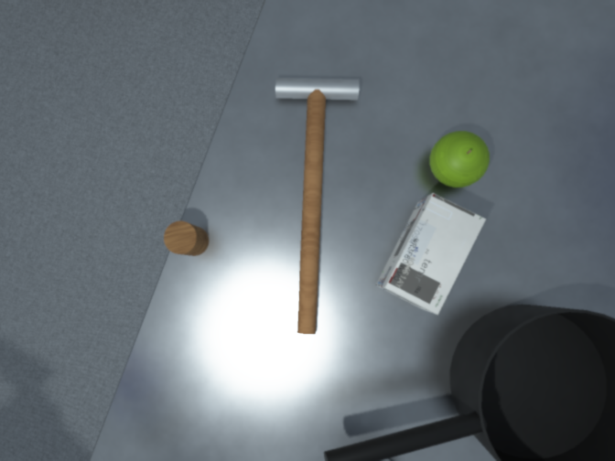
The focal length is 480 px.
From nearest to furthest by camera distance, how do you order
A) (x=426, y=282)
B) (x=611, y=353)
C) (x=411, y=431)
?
(x=411, y=431) < (x=426, y=282) < (x=611, y=353)

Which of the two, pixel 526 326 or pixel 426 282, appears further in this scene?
pixel 526 326

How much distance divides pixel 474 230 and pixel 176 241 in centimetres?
35.1

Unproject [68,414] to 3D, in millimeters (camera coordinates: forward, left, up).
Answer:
(1477, 759, -585)

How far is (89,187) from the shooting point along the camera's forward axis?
153.7 centimetres

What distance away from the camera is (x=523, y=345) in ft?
2.067

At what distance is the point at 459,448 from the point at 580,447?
0.142 metres

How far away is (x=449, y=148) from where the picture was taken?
0.594 metres

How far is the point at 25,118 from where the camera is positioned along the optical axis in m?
1.557

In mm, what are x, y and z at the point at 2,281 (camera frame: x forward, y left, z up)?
(1513, 1000, -166)

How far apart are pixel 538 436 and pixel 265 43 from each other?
2.056 ft

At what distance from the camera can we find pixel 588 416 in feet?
2.042

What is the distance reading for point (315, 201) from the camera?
0.625m

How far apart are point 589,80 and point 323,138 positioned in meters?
0.361

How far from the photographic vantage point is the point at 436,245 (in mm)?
564

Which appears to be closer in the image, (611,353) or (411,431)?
(411,431)

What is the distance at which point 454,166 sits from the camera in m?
0.592
